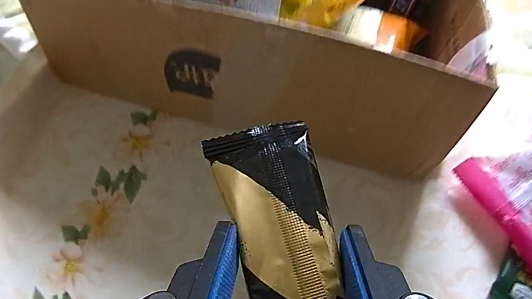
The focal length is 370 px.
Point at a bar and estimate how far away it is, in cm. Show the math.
Location: (267, 182)
Edges: (242, 271), (338, 247)
Apparent span = √((338 − 242)² + (271 − 247)²) = 99 px
True span ≈ 3.0 cm
Depth = focal length × true span ÷ apparent span = 370 × 3.0 ÷ 99 = 11.2 cm
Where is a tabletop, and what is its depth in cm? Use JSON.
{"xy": [11, 159], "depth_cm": 22.1}
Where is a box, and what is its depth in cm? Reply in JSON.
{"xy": [290, 75], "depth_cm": 18.4}
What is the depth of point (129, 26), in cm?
19.0
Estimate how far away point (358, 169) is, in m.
0.232
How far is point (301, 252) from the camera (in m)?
0.105
